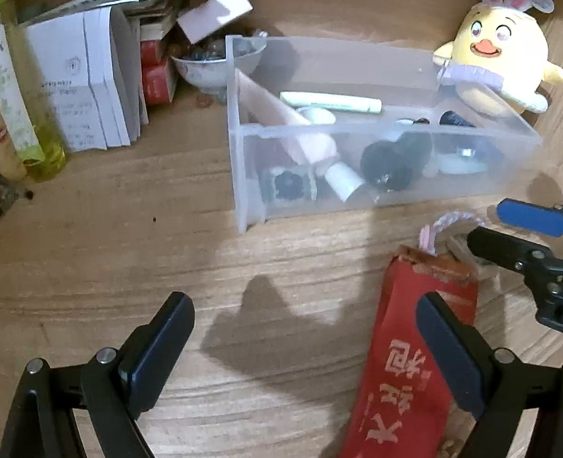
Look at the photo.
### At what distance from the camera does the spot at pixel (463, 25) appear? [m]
0.286 metres.

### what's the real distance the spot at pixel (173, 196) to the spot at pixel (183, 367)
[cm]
12.2 centimetres.

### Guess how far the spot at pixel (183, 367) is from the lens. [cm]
13.5 centimetres.

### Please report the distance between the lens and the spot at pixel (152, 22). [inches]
7.7 inches.

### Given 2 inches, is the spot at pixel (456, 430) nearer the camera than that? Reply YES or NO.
NO.

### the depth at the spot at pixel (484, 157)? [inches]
6.9 inches.

